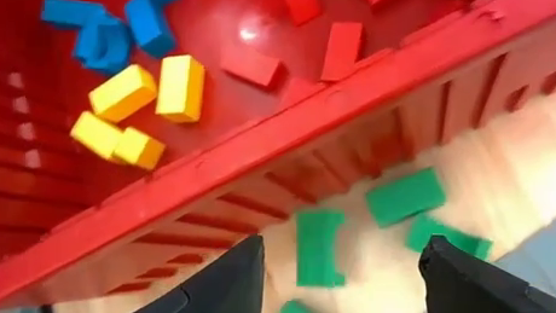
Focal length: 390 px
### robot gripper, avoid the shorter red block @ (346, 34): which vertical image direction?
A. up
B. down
B.

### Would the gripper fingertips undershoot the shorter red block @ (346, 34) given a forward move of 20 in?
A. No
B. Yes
A.

